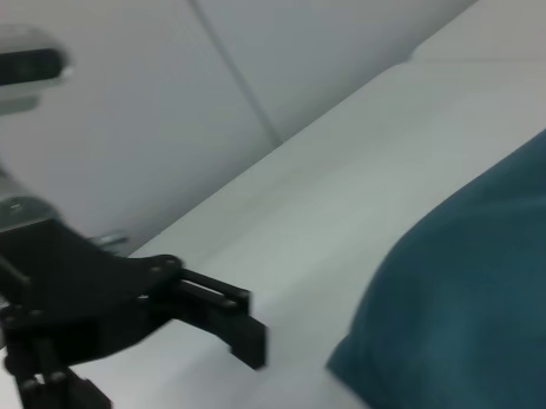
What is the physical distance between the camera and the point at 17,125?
2.401ft

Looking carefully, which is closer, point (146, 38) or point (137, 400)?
point (137, 400)

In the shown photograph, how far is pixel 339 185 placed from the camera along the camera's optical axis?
0.652m

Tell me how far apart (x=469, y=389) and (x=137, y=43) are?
54.1cm

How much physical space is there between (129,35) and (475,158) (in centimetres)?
39.3

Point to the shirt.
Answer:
(494, 322)

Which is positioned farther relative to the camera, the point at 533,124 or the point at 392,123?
the point at 392,123

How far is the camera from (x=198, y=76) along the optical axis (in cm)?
80.1

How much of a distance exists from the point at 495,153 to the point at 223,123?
36.7cm

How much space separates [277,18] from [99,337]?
22.96 inches

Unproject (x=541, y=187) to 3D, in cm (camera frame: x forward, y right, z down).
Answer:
(45.5, 16.7, -1.0)

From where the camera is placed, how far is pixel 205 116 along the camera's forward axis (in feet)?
2.690

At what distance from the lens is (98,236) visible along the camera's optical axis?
2.635 feet

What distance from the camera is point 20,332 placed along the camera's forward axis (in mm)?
299

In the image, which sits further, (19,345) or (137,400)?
(137,400)

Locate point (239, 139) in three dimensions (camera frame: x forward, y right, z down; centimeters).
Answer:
(84.6, -3.9, -7.7)

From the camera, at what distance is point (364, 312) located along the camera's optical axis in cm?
44.9

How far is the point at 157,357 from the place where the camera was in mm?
561
